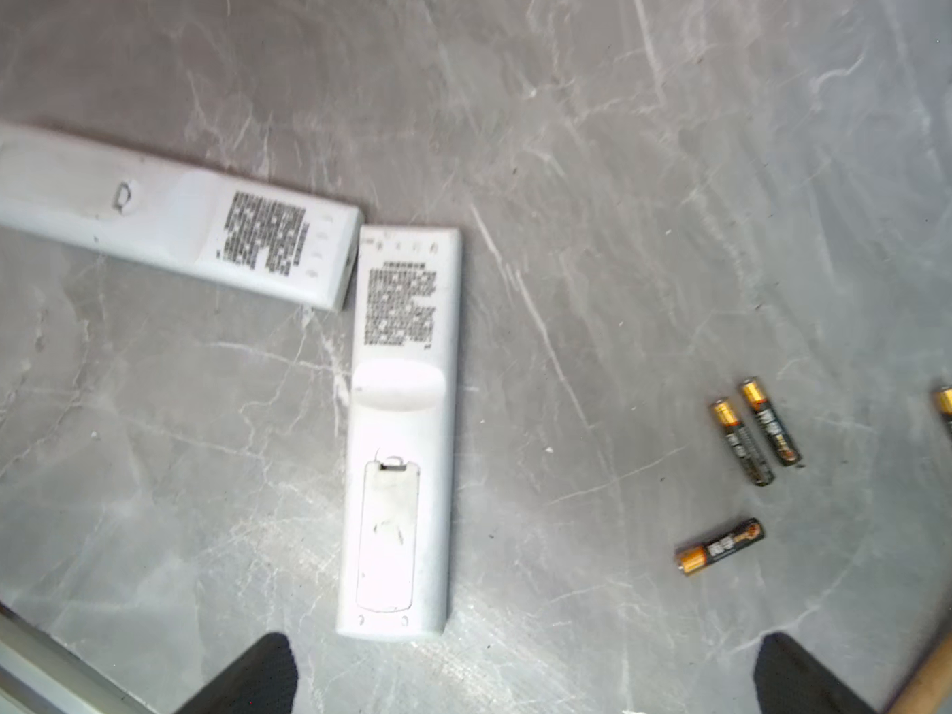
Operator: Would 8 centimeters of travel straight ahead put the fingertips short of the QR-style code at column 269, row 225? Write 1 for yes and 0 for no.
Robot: 1
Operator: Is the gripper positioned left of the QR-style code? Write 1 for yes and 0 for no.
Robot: 0
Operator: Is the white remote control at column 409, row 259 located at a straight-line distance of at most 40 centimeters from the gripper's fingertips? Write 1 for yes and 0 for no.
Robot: 1
